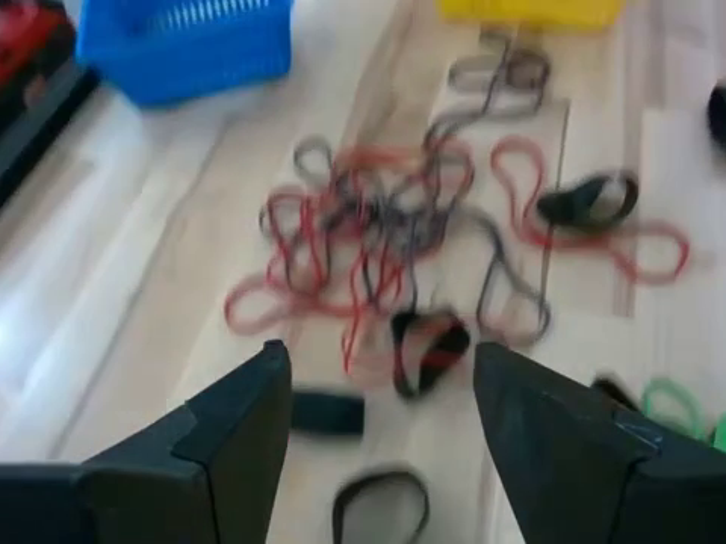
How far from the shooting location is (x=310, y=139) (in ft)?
1.100

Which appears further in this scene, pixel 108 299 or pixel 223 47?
pixel 223 47

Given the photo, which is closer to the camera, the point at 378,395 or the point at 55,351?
the point at 378,395

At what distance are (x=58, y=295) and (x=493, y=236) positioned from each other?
10.37 inches

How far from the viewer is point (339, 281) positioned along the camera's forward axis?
276 mm

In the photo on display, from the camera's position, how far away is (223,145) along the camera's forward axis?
1.120 ft

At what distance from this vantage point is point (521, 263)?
0.272m

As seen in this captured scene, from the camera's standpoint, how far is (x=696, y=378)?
233 millimetres

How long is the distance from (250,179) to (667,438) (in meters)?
0.295

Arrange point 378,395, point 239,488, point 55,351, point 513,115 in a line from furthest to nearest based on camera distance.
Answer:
point 513,115 > point 55,351 > point 378,395 > point 239,488

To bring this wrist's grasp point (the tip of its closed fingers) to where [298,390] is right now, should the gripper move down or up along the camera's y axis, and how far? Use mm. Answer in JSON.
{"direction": "down", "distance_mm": 37}

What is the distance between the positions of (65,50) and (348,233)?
62.25 inches

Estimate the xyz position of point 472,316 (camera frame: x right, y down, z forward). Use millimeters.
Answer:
(57, 23, 259)

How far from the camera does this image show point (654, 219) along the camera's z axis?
278 mm

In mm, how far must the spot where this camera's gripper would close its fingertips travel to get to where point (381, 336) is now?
149

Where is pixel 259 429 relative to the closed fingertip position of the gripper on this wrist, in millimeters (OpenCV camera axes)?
(-21, 5, -33)

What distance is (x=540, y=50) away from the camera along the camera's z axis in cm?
35.7

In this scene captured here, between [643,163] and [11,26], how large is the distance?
1.641 metres

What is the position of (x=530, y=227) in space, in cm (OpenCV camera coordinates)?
(9.4, -2.5, 28.2)

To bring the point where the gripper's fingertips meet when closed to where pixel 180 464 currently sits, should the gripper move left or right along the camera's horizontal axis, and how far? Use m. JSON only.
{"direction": "left", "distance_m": 0.026}

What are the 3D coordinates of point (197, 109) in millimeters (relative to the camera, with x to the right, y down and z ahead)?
(-125, -123, 364)

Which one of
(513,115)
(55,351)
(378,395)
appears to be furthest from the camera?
(513,115)

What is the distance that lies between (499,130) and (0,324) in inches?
13.13

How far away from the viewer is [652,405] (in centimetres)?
22.8

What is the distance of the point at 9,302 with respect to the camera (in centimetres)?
29.1

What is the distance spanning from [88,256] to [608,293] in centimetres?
30.6
